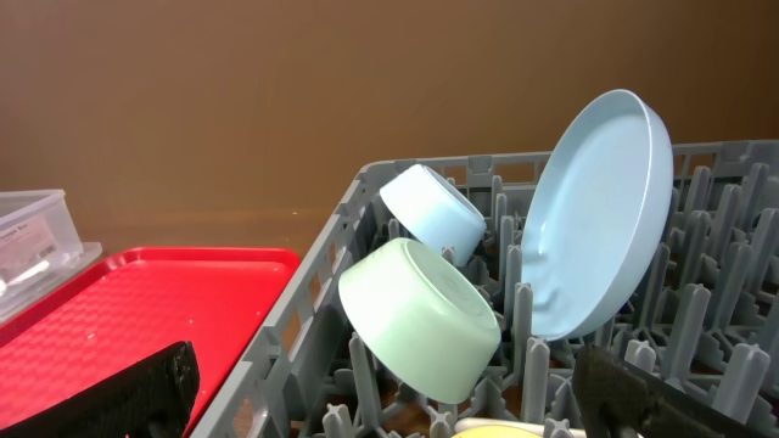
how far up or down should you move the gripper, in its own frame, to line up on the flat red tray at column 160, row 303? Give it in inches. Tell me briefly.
Shift 8.2 inches down.
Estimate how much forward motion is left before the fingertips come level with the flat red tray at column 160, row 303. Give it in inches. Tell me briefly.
Roughly 11.8 inches.
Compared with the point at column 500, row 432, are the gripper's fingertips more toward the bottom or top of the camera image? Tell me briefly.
The gripper's fingertips are closer to the top edge than the point at column 500, row 432.
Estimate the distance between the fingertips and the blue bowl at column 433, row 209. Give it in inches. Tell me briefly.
Approximately 10.8 inches.
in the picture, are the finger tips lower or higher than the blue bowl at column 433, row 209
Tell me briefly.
The finger tips are lower in the picture.
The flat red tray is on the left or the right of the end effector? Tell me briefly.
The flat red tray? left.
